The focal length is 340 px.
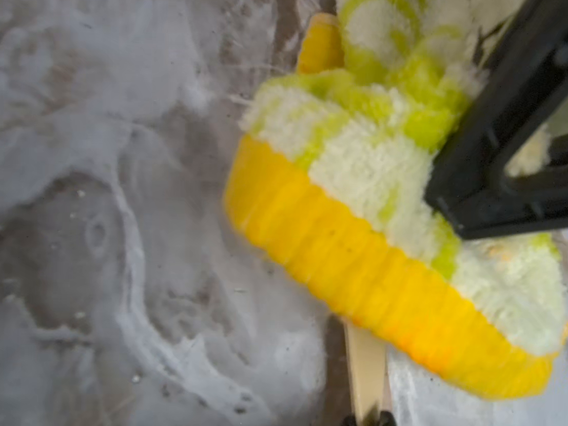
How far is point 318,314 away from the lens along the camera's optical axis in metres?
0.10

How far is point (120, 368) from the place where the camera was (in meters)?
0.09

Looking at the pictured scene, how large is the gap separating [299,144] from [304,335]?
0.187 feet

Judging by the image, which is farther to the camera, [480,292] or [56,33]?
[56,33]

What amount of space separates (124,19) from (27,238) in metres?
0.06

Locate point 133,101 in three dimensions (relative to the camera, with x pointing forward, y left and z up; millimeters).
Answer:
(105, 38, 27)

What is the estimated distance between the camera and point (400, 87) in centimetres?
6.2

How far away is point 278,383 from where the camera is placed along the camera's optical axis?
0.308 feet

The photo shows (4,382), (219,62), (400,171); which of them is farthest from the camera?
(219,62)

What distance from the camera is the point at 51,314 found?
0.09 meters

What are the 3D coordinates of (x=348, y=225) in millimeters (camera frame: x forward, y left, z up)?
(60, -12, -2)

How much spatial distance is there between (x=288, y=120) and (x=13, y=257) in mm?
73

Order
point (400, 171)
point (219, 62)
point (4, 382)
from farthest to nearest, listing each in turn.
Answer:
point (219, 62), point (4, 382), point (400, 171)

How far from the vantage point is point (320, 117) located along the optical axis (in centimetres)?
6.1

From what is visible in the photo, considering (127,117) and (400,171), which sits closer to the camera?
(400,171)

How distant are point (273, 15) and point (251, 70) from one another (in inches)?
0.80

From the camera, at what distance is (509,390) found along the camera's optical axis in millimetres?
64

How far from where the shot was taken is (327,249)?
0.06m

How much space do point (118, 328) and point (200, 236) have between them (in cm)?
2.8

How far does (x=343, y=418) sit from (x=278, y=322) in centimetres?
3.2

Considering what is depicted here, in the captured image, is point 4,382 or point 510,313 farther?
point 4,382

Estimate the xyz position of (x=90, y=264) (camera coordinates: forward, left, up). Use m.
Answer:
(0.095, 0.045, -0.012)

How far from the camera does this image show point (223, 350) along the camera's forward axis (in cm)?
9.4
